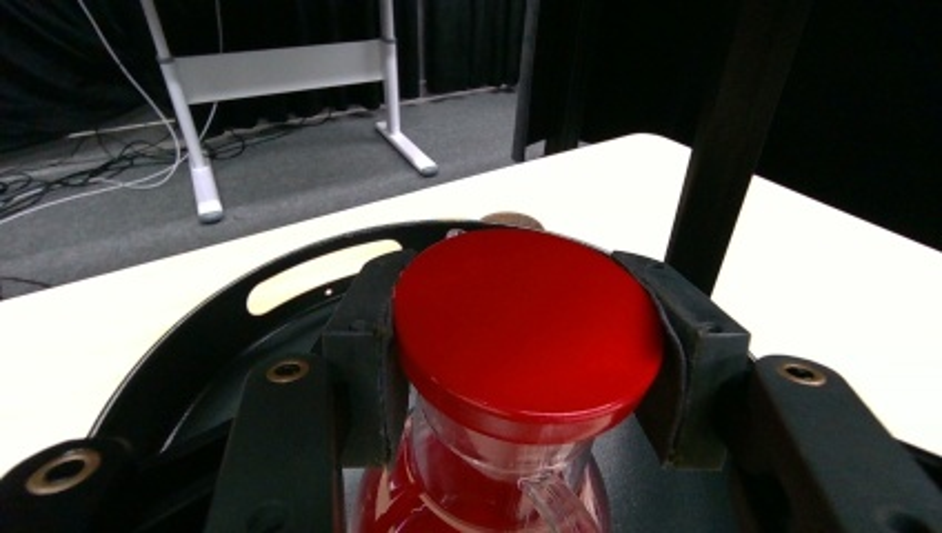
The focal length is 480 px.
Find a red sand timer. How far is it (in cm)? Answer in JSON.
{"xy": [527, 325], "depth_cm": 7.9}
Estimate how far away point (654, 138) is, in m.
0.493
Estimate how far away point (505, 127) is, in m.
2.203
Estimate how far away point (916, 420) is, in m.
0.225
